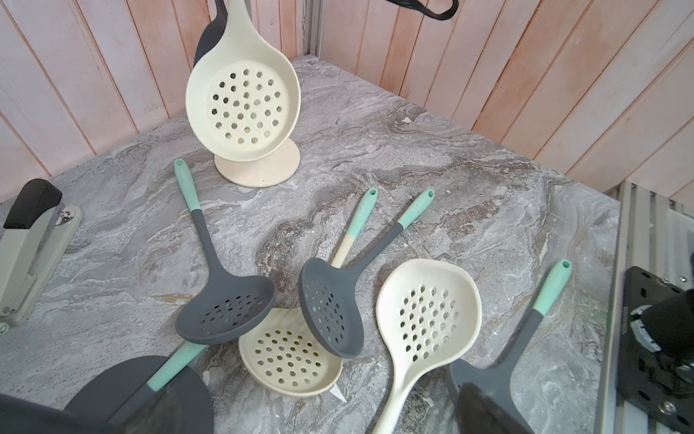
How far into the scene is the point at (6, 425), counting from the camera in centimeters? 10.9 centimeters
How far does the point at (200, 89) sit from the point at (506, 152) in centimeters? 53.9 centimeters
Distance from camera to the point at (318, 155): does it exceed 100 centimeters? No
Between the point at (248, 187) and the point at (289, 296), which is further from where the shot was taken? The point at (248, 187)
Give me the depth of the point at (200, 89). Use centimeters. 31.4 centimeters
